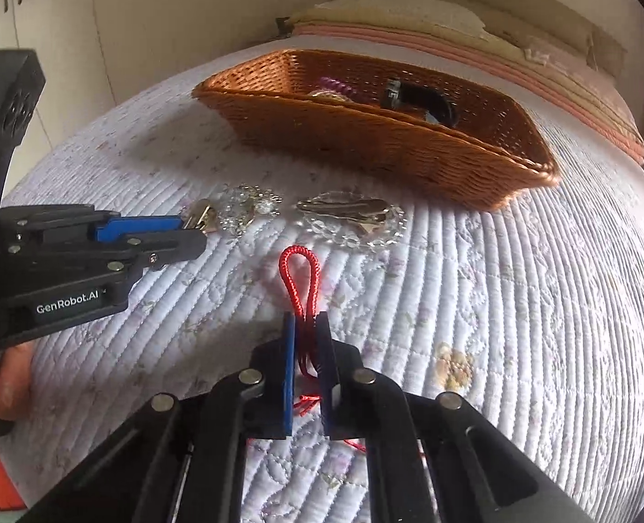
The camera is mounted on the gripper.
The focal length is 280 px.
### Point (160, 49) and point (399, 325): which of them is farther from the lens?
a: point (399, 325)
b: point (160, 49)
b: point (160, 49)

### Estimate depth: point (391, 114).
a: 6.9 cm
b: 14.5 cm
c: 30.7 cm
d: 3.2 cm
b: 14.5 cm

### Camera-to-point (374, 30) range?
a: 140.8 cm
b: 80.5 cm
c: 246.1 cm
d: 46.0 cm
b: 80.5 cm

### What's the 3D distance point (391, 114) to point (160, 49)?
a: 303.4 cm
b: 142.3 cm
b: 142.3 cm

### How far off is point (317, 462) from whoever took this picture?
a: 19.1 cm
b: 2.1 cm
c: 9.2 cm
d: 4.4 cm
c: 9.2 cm

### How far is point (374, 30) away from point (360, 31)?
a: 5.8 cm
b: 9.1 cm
a: 5.8 cm

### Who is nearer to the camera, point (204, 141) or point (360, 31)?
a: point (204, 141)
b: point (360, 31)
a: point (204, 141)

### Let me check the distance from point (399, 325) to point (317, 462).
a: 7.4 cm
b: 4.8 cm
a: 7.4 cm

